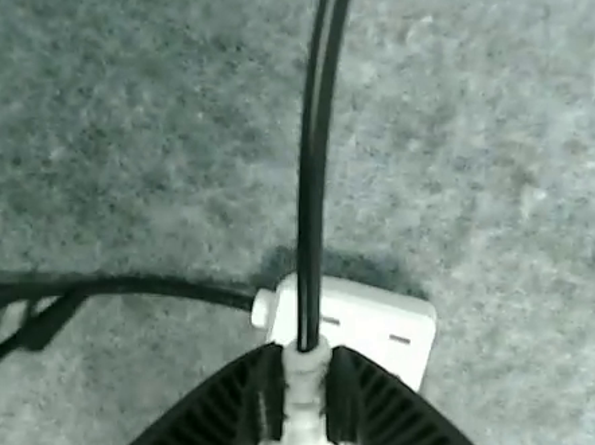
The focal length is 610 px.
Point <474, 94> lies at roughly 18.2 centimetres from the camera.
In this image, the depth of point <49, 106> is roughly 20.2 centimetres.
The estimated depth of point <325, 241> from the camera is 19.4 centimetres.
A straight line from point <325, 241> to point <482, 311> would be 5.5 centimetres long.
